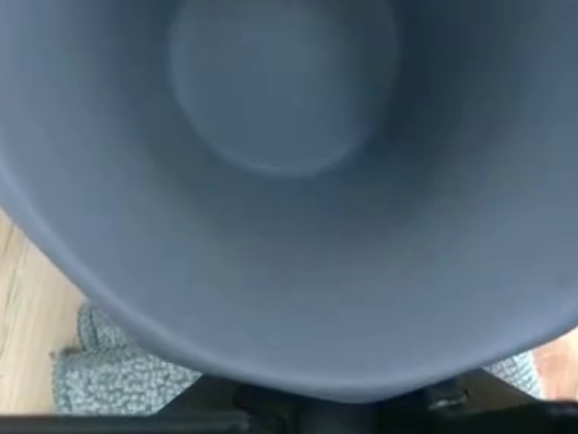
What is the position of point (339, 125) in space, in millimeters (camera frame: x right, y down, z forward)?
(14, -27, 145)

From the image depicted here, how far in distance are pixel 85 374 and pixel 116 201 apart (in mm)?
77

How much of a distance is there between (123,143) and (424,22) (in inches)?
3.27

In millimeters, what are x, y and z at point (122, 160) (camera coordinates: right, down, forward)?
(-31, -11, 91)

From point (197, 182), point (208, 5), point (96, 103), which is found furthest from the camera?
point (208, 5)

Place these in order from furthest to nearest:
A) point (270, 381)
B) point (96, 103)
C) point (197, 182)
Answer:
point (197, 182) > point (96, 103) > point (270, 381)

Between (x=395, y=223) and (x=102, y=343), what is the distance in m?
0.092

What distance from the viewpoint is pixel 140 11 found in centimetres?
11.8

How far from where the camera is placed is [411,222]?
0.323 feet

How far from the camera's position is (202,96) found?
0.140 m

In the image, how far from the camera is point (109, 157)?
8.7 cm

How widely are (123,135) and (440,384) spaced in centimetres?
7.2

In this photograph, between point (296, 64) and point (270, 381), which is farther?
point (296, 64)

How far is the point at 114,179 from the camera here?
3.28 inches

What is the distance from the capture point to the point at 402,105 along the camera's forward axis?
13.7 cm

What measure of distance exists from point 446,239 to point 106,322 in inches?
3.99

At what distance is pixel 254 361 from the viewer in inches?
2.52

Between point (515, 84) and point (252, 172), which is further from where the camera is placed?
point (252, 172)

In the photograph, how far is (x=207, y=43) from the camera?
137mm

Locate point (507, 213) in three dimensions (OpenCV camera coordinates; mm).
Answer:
(36, -1, 83)

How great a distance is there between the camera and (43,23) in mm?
83

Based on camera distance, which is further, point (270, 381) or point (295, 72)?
point (295, 72)

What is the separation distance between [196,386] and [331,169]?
0.290 feet
